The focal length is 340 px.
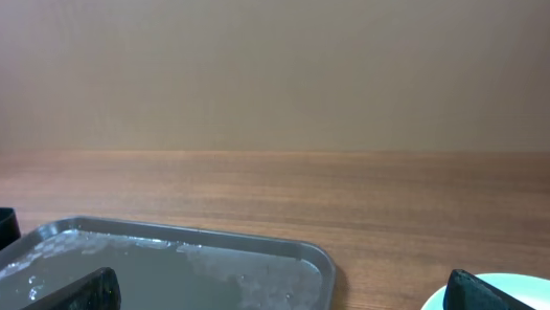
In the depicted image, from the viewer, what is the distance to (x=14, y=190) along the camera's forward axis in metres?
0.615

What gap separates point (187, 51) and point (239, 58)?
9.8 centimetres

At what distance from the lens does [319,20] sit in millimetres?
535

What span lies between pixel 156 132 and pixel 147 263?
1.220 feet

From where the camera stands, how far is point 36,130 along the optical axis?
786mm

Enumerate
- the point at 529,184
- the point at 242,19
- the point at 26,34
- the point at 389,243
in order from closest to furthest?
1. the point at 389,243
2. the point at 529,184
3. the point at 242,19
4. the point at 26,34

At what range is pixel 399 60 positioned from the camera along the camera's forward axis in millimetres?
531

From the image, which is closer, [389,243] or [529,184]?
[389,243]

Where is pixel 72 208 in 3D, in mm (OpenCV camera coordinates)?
(-316, 84, 532)

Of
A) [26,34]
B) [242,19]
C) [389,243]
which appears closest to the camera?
[389,243]

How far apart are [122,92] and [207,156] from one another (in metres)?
0.215

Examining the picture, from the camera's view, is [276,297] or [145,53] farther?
[145,53]

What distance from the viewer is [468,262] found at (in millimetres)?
344

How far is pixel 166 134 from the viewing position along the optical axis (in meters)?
0.703

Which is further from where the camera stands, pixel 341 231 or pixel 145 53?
pixel 145 53

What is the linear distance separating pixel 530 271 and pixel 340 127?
1.156 ft

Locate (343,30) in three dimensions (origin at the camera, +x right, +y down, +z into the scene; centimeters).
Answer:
(10.8, -19.5, 53.3)

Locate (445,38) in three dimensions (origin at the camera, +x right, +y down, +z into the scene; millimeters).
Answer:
(256, -175, 502)

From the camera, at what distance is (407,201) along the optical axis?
17.94 inches

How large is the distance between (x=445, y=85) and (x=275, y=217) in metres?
0.341

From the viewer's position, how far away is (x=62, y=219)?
1.557 feet

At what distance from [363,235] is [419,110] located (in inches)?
10.50

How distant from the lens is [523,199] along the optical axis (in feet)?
1.422
